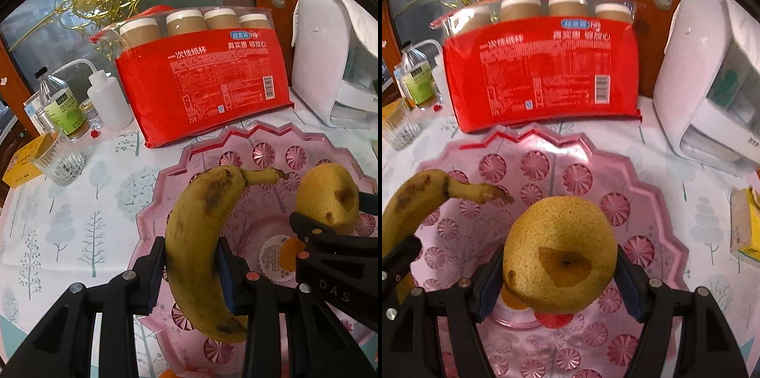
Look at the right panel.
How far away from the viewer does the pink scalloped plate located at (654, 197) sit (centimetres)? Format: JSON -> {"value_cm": 13.1}
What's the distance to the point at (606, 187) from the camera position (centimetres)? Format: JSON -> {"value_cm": 15.5}
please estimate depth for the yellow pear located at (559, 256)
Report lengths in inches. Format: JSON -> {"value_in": 3.2}
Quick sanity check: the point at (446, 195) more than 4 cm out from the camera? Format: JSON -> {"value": true}
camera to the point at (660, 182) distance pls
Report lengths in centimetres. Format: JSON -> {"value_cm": 22.1}
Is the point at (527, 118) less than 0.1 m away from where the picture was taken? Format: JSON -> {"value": false}
